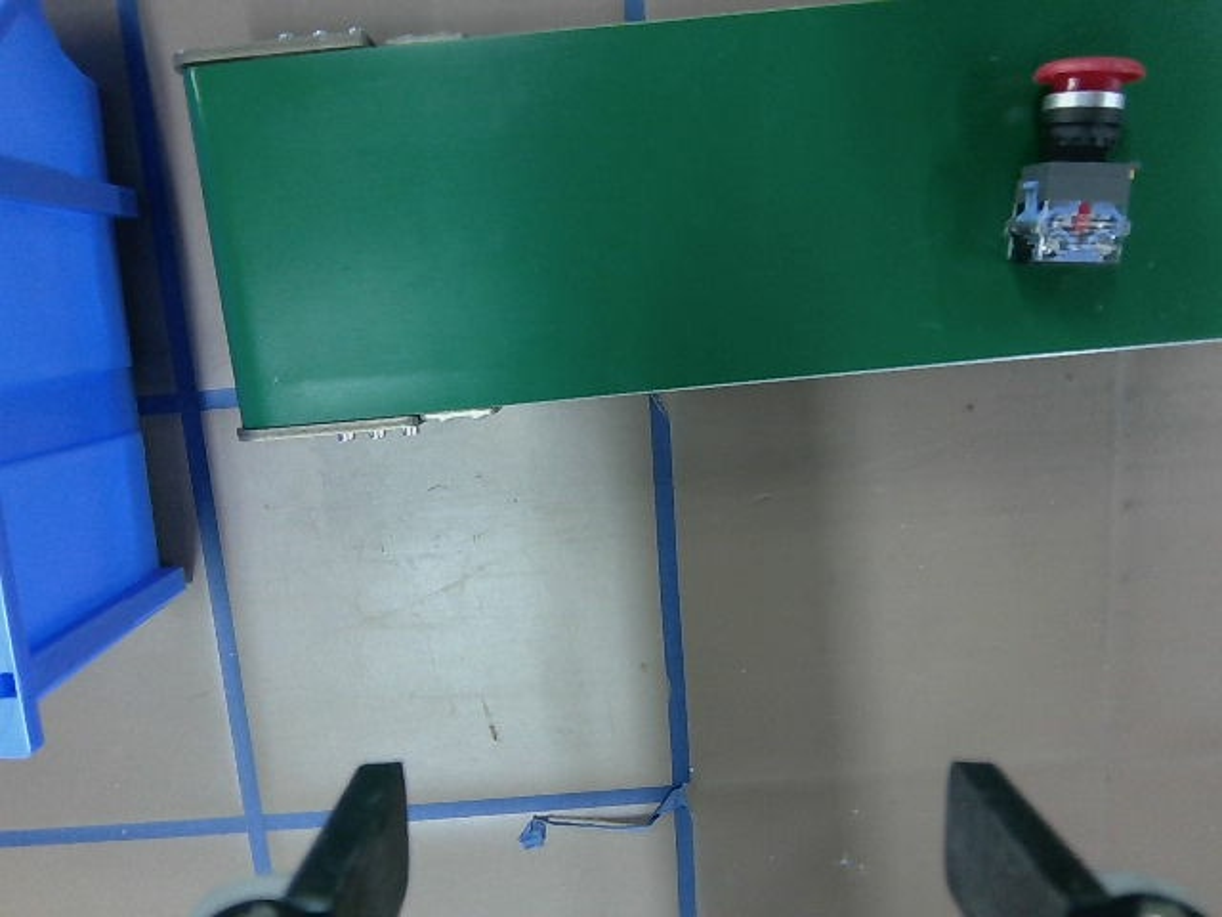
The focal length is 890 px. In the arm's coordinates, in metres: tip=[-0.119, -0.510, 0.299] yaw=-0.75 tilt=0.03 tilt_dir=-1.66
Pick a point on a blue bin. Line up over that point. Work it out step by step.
Blue bin: pixel (83, 574)
Going straight down, the gripper lands at: (633, 491)
Offset right in the image ~ -0.247 m
Offset up in the image ~ -0.018 m
Image right, in the arm's axes = (cos(yaw), sin(yaw)) = (cos(-0.75), sin(-0.75)) = (0.732, -0.682)
Image up, in the arm's axes = (-sin(yaw), cos(yaw)) = (0.682, 0.732)
Move = offset right * image right + offset up * image up = -0.247 * (0.732, -0.682) + (-0.018) * (0.682, 0.732) = (-0.193, 0.155) m
Target = tip + move = (-0.119, -0.510) + (-0.193, 0.155) = (-0.312, -0.355) m
Length of the move = sqrt((-0.193)**2 + 0.155**2) = 0.248 m
Lined up already (within 0.02 m)? 0.248 >= 0.02, so no
